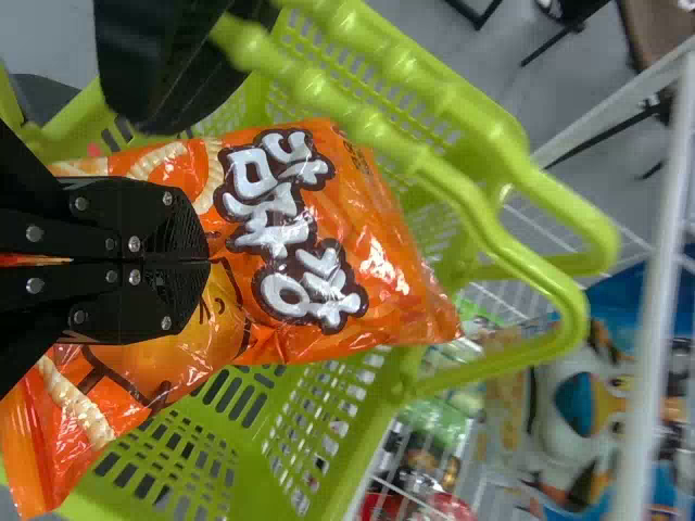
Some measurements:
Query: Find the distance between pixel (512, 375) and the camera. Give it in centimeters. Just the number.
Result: 45.3
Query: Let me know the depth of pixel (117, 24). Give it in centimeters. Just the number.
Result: 9.9
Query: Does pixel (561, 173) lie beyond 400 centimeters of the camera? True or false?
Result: false
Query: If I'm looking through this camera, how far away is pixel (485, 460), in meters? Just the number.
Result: 0.441
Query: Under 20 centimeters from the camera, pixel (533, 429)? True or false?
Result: false
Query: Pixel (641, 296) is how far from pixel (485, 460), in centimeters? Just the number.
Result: 22.2
